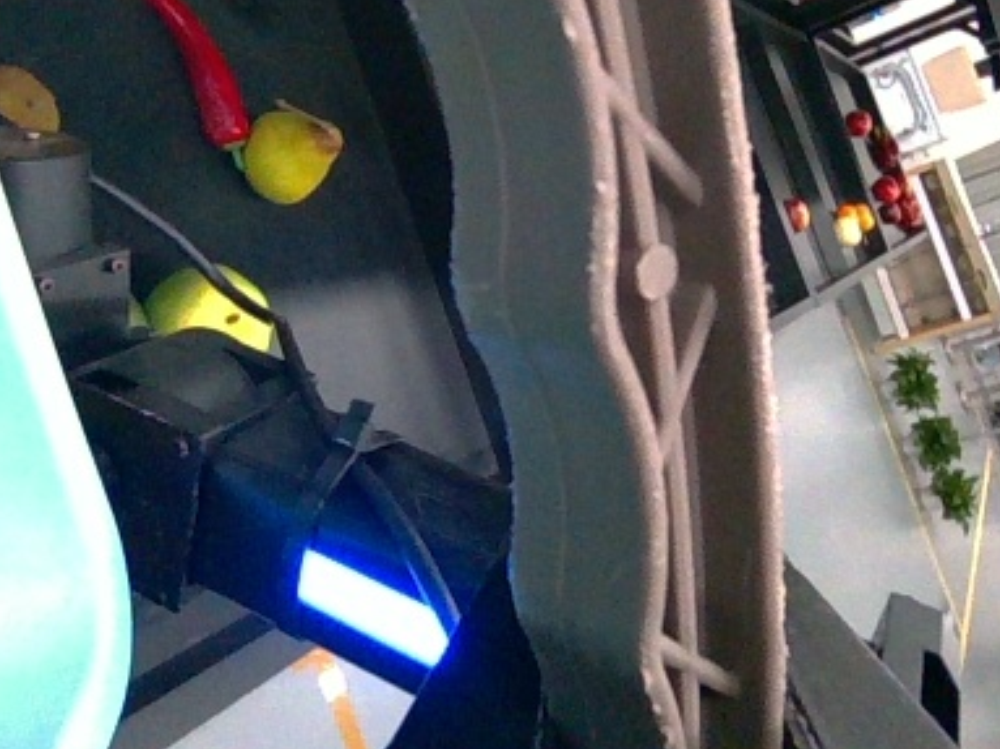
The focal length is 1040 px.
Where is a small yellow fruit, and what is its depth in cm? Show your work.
Position in the image: (291, 150)
Edge pixels: (264, 197), (310, 115)
Size in pixels = √((310 - 264)² + (197 - 115)²) = 94 px
True size ≈ 7.2 cm
Distance from the camera = focal length · true size / size in pixels = 1040 · 7.2 / 94 = 79.7 cm
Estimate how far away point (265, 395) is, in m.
0.315
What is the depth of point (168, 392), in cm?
30.2
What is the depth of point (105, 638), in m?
0.213
